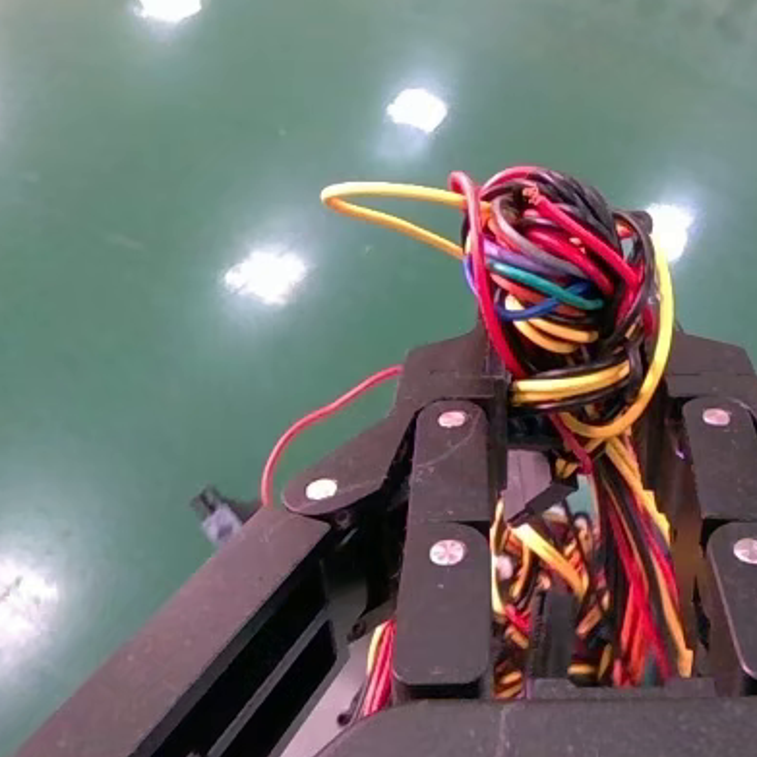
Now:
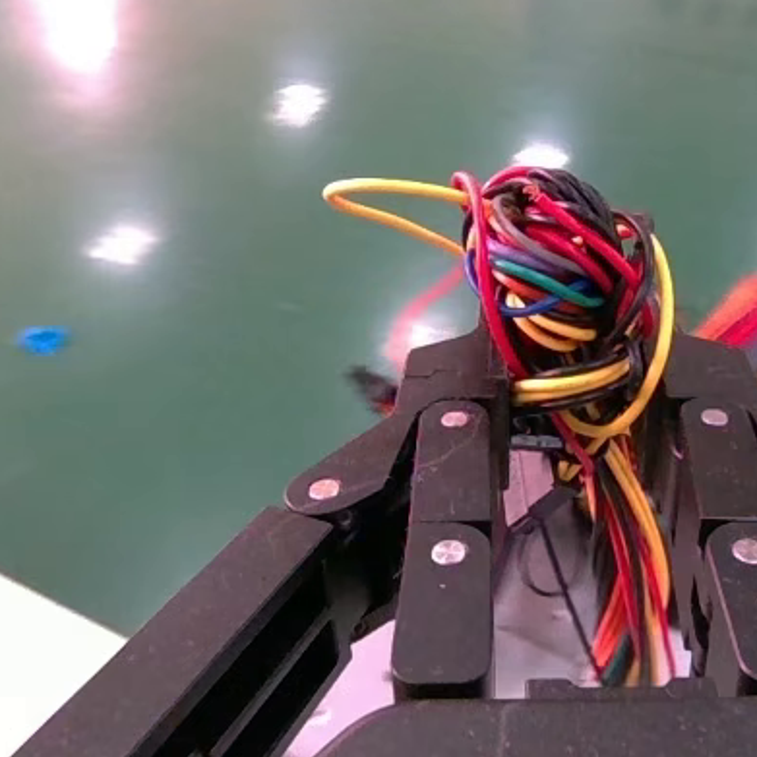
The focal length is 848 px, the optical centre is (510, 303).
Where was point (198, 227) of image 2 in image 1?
[30, 133]
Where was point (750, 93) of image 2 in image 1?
[638, 84]
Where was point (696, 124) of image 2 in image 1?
[581, 106]
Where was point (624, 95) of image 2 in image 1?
[515, 64]
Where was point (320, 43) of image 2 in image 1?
out of view
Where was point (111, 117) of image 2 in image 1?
out of view
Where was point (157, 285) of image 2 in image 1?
out of view
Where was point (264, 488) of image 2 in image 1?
[74, 441]
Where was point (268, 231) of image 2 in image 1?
[112, 150]
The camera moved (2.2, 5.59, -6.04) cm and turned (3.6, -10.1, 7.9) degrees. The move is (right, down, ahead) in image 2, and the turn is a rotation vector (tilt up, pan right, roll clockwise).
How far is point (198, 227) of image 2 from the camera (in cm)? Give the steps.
In image 1: (30, 133)
Lens distortion: small
With the camera's turn undone = (30, 133) rotated by (-3.6, 10.1, -7.9) degrees = (201, 251)
Disparity in y = 251 - 227 = 24 px
Pixels from centre = 251 - 303 = -52 px
Depth = (focal length * move down - pixels from centre * move ahead) / disparity = (848 * 5.59 - (-52) * (-6.04)) / 24 = (4740.32 - 314.08) / 24 = 4426.24 / 24 = 184.4 cm
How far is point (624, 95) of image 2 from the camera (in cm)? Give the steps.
In image 1: (515, 64)
Lens distortion: small
With the camera's turn undone = (515, 64) rotated by (-3.6, 10.1, -7.9) degrees = (635, 109)
Disparity in y = 109 - 95 = 14 px
Pixels from centre = 109 - 303 = -194 px
Depth = (focal length * move down - pixels from centre * move ahead) / disparity = (848 * 5.59 - (-194) * (-6.04)) / 14 = (4740.32 - 1171.76) / 14 = 3568.56 / 14 = 254.9 cm
